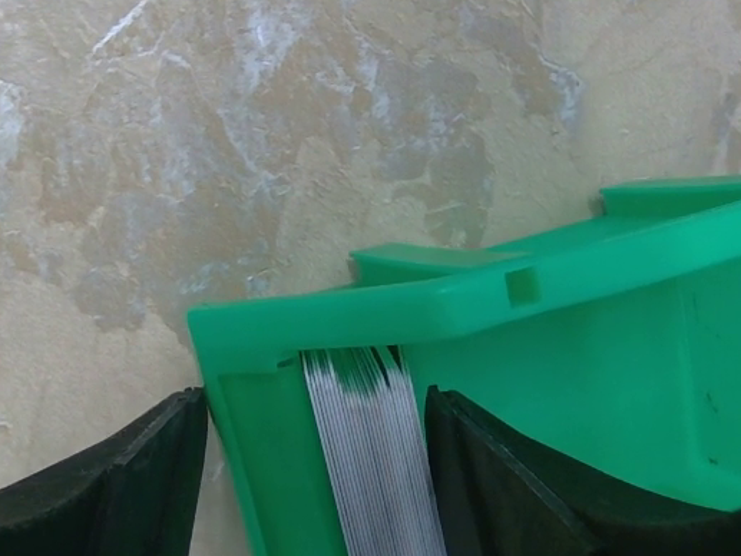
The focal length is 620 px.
(1) To get to the green bin located at (x=710, y=341), must the credit cards located at (x=377, y=485) move right or left in the picture?
[a] left [b] right
Solution: b
(2) When the credit cards located at (x=377, y=485) is the comparison point, does the green bin located at (x=710, y=341) sit farther from the camera or closer to it?
[a] farther [b] closer
Solution: a
(3) Which way, up or down in the image, would the credit cards located at (x=377, y=485) have to slide to end up at the green bin located at (x=710, y=341)?
[a] up [b] down
Solution: a
